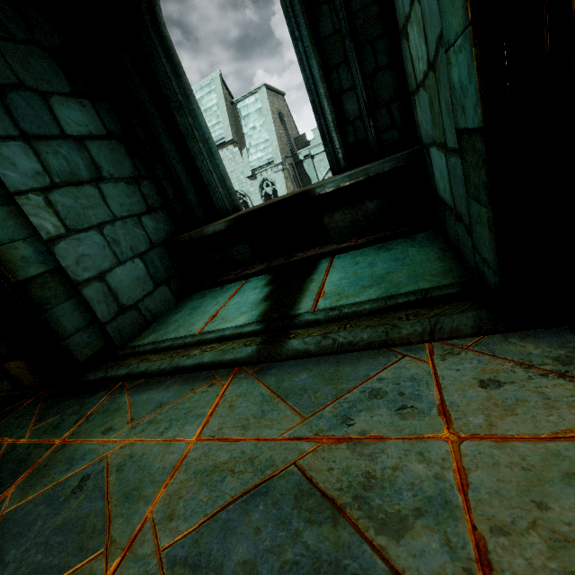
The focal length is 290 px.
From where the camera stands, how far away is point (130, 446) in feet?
4.99

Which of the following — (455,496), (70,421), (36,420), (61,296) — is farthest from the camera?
(61,296)

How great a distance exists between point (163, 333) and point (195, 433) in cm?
159

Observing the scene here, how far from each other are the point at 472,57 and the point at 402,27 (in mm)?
1489

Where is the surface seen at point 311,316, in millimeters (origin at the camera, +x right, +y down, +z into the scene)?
(166, 203, 1999)

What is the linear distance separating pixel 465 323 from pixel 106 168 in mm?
3622

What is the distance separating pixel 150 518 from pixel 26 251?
2.35 metres

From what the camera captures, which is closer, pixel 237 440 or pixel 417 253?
pixel 237 440

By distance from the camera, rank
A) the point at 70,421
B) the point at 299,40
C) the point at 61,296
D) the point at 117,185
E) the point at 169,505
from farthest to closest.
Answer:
the point at 117,185 → the point at 299,40 → the point at 61,296 → the point at 70,421 → the point at 169,505

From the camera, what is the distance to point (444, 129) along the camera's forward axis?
1.56 m

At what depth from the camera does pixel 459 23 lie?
1058 millimetres

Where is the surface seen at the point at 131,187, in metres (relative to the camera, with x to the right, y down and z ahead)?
(-1.83, -1.18, 3.38)

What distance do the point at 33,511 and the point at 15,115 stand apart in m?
2.95

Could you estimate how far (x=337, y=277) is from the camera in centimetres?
248

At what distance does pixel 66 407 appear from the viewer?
2.23 meters

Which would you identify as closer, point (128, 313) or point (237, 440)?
point (237, 440)

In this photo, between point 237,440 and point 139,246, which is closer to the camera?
point 237,440

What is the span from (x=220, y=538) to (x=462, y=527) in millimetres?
727

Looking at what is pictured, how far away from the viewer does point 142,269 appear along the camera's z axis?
326 centimetres

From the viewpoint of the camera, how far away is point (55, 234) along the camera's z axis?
2512 millimetres

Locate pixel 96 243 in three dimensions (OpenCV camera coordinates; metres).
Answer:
(-1.88, -0.44, 2.83)

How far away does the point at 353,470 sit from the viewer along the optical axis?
3.22 feet

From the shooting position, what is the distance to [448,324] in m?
1.40
